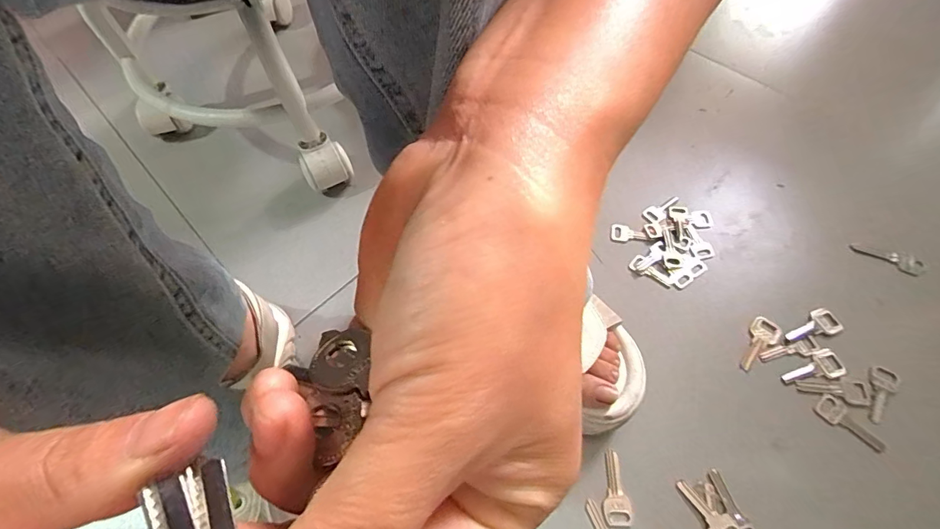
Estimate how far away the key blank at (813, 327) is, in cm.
39.5
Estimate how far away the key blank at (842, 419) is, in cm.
35.7
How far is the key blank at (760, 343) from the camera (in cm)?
39.2
